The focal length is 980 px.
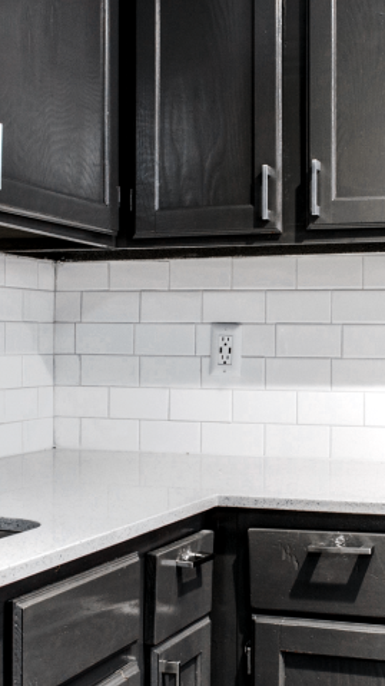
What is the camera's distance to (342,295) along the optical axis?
2.35 m

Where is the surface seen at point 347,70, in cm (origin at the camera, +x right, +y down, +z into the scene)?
(32, -57, 204)

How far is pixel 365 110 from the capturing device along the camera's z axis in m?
2.03

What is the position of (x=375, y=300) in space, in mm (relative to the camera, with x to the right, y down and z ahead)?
(439, -102, 2319)

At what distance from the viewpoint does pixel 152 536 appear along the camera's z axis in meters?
1.60

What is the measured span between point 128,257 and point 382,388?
2.36 feet

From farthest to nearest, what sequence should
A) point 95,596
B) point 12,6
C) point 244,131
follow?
point 244,131 > point 12,6 > point 95,596

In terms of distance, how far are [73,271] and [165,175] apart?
0.54 m

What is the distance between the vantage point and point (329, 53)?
2.05 meters

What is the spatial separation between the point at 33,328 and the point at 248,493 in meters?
0.95

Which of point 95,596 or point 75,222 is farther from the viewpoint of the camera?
point 75,222

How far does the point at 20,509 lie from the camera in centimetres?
164

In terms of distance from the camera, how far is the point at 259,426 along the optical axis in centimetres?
242

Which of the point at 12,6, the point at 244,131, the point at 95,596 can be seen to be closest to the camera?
the point at 95,596

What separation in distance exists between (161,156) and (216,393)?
0.62 metres

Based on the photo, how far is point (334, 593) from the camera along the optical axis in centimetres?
173

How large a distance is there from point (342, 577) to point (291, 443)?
27.1 inches

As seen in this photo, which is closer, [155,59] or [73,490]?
[73,490]

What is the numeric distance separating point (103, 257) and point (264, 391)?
531 mm

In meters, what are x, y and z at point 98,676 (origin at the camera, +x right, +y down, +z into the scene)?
(-0.14, 0.49, 1.44)

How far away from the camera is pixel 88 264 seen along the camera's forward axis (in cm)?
260

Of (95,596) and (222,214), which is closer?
(95,596)

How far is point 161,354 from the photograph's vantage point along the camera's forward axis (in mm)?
2527
